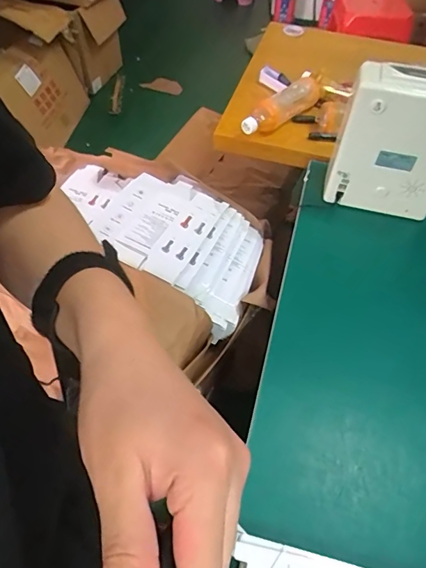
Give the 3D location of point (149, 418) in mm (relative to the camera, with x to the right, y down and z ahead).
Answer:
(-29, 62, 200)

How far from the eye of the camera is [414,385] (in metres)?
0.650

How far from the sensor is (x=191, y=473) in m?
0.183

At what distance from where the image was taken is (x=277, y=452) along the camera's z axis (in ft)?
1.873

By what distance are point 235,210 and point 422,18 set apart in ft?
6.401

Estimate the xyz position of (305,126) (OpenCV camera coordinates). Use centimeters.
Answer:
(20.7, -35.2, 97.6)

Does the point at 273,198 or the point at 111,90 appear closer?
the point at 273,198

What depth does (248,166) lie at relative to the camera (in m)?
1.388

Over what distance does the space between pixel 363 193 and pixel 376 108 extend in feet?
0.543

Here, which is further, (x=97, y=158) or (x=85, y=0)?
(x=85, y=0)

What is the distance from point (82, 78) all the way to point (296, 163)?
186.7 centimetres

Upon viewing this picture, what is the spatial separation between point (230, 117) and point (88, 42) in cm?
176.1

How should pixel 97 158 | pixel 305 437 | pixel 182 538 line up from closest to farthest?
1. pixel 182 538
2. pixel 305 437
3. pixel 97 158

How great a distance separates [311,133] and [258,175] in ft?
1.373

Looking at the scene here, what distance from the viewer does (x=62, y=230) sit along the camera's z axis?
1.079ft

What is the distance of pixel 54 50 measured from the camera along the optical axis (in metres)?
2.126

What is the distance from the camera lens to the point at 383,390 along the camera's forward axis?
25.12 inches

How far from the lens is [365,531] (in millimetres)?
503

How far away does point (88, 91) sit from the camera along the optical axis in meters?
2.375

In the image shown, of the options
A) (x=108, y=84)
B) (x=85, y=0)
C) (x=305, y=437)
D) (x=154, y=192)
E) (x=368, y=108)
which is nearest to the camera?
(x=305, y=437)

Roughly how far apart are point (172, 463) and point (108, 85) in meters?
2.627

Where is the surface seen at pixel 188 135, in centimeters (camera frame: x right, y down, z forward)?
(-8.4, -52.2, 153.5)
